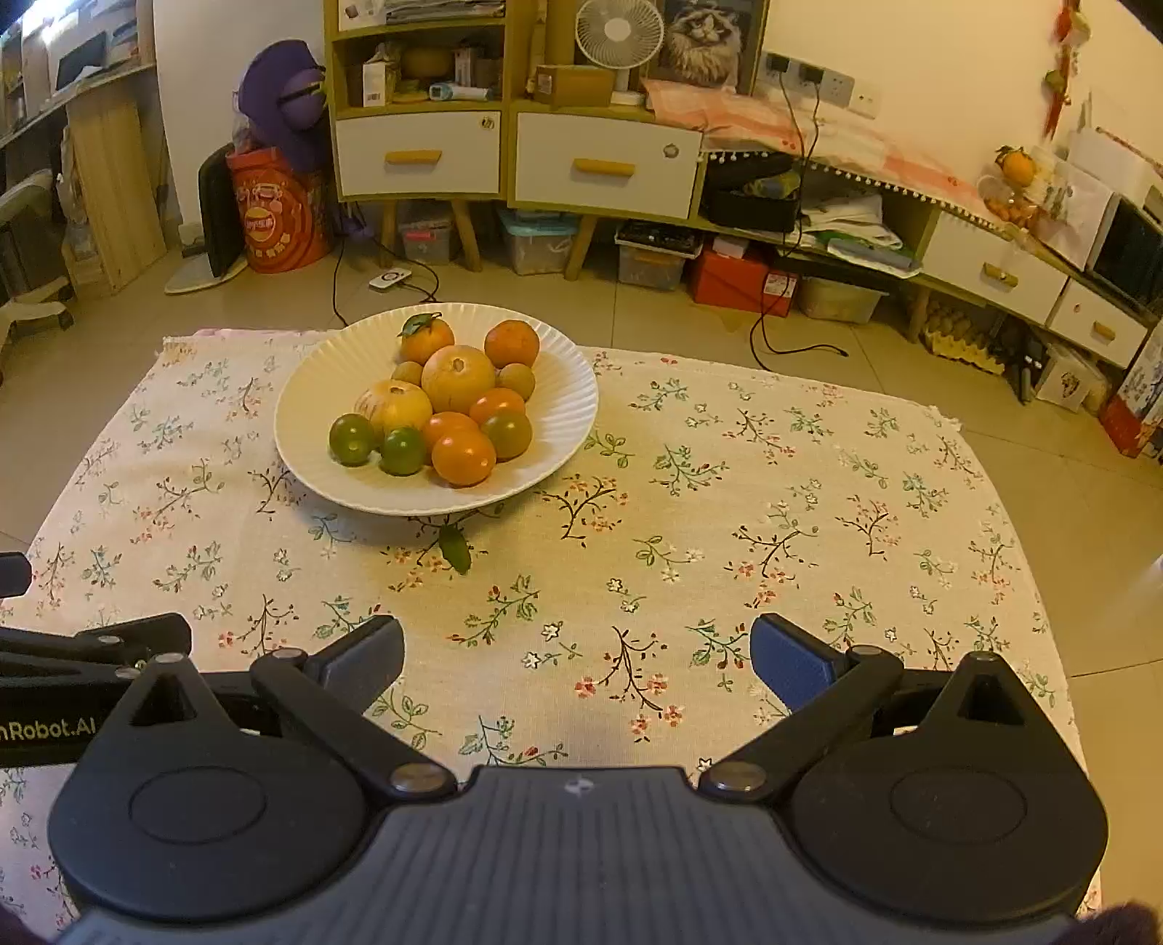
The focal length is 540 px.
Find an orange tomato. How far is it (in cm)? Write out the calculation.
Position in the image: (462, 457)
Edge pixels: (437, 471), (492, 444)
Size in the image = √((492 - 437)² + (471 - 444)²) = 61 px
Actual size ≈ 3.4 cm
Depth = focal length · actual size / size in the image = 540 · 3.4 / 61 = 30.1 cm
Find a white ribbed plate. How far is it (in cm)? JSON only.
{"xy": [361, 355], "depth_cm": 36.6}
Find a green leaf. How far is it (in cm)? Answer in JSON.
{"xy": [454, 549], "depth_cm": 30.3}
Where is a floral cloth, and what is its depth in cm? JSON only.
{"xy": [720, 493], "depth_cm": 33.9}
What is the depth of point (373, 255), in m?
1.191
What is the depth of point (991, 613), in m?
0.289
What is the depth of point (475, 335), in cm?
39.0
